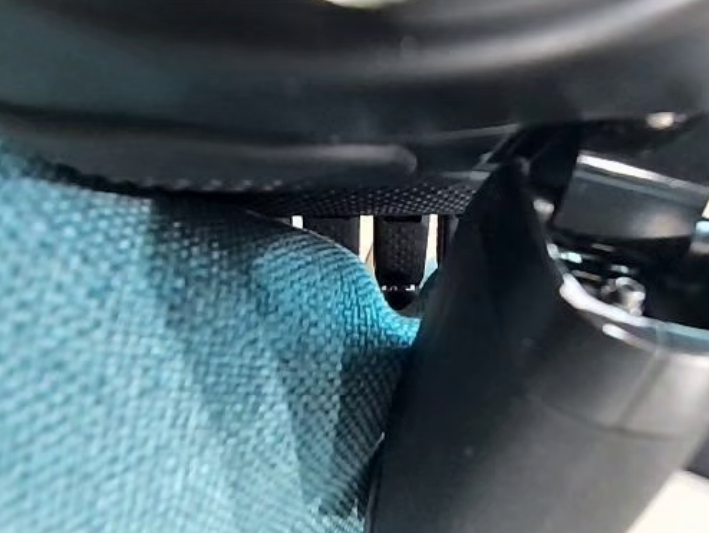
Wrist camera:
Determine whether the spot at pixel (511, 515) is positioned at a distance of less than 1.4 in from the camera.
No.
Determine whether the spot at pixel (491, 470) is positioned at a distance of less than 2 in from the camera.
No.
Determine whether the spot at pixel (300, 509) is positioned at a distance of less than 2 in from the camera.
No.
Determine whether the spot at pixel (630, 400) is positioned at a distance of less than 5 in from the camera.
Yes.
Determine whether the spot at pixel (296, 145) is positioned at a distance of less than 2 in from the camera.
No.
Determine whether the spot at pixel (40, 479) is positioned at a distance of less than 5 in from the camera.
Yes.
